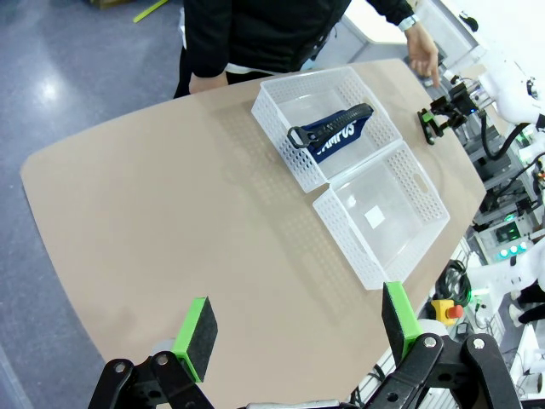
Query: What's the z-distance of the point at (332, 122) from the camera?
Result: ~54.4 centimetres
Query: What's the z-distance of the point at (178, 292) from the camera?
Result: ~40.3 centimetres
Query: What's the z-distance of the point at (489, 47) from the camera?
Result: ~272.8 centimetres
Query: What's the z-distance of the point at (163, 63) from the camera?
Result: ~163.9 centimetres
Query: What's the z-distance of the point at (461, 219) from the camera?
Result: ~79.8 centimetres
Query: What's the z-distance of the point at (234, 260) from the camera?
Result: ~45.8 centimetres
